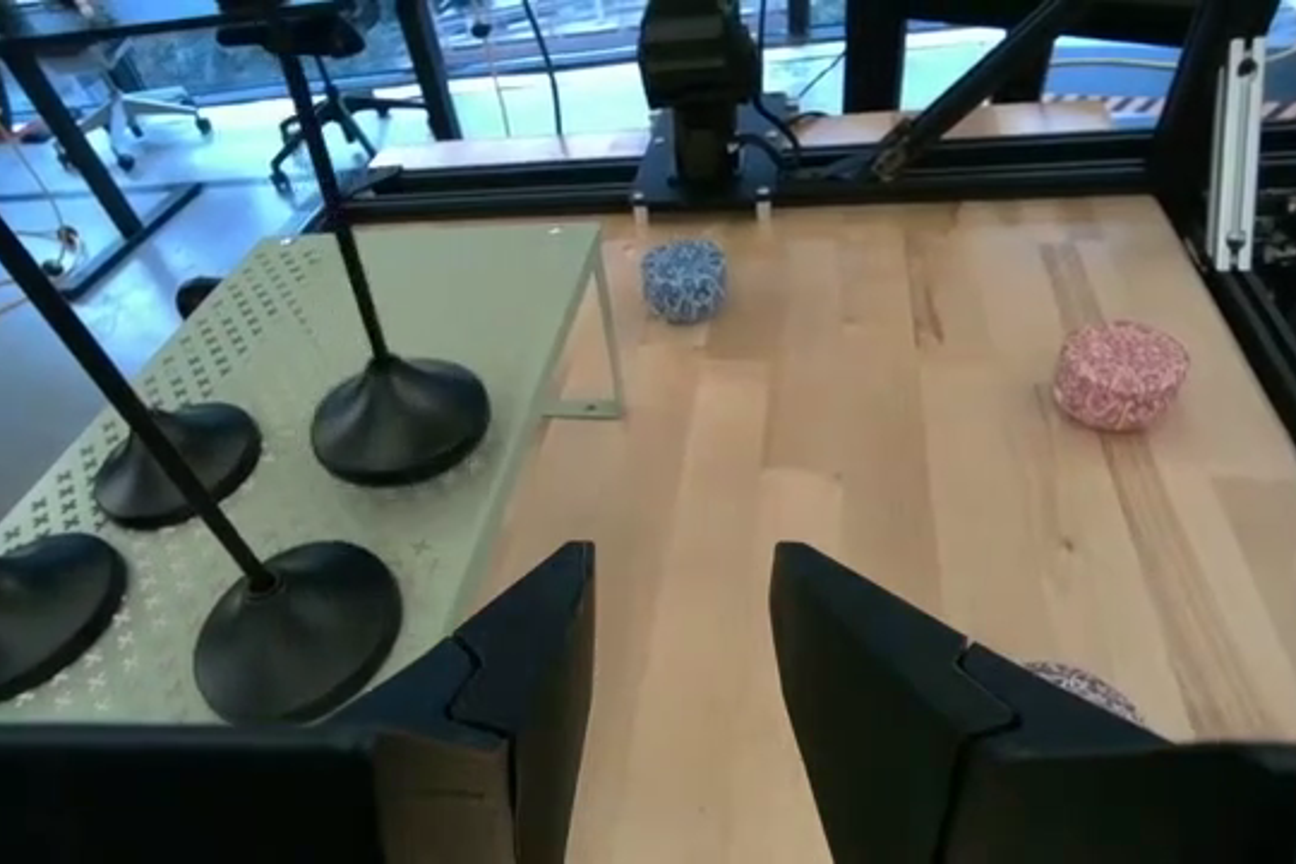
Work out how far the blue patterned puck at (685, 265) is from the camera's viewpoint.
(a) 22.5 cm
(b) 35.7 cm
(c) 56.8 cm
c
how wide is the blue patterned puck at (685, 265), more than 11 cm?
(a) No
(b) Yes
a
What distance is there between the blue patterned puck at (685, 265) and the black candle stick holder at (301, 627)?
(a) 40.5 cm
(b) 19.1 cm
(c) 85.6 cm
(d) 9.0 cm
a
